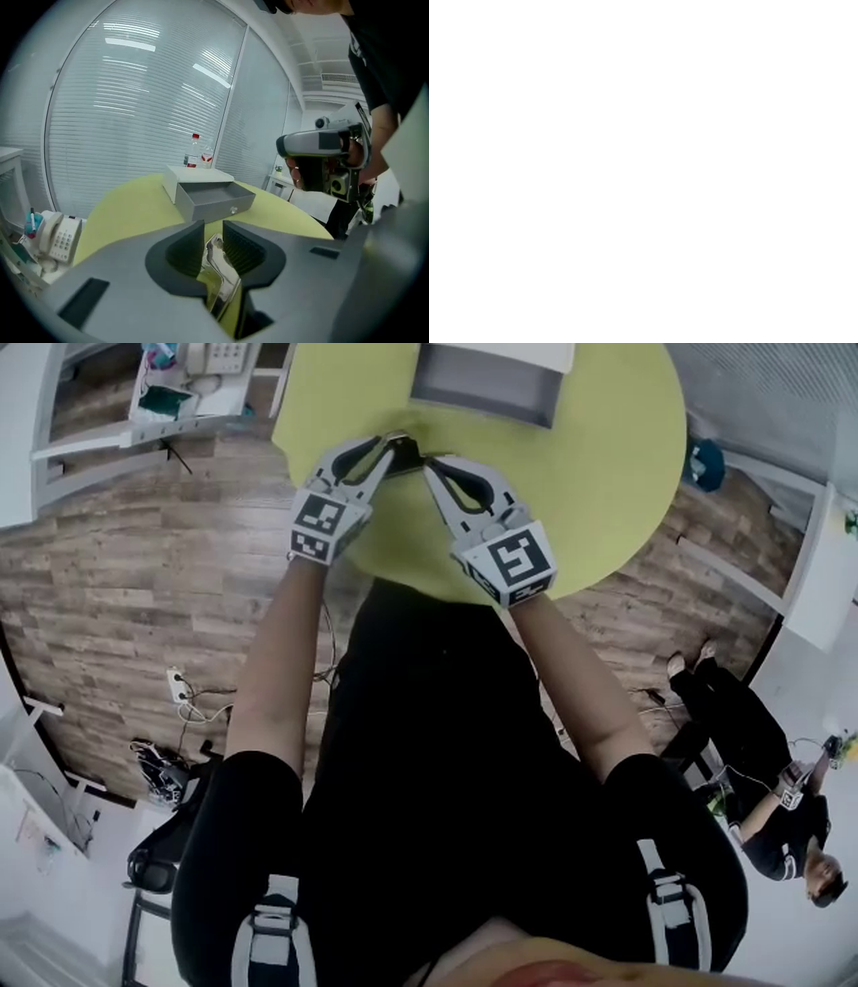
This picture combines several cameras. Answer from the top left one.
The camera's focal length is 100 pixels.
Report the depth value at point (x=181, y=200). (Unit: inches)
Looks like 9.0 in.

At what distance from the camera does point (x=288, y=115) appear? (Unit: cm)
It's roughly 128.5 cm from the lens.

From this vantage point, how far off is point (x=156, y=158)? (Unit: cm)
Looks like 54.4 cm.

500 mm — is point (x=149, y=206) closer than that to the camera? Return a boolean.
True

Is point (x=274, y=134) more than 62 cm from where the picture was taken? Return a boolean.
True

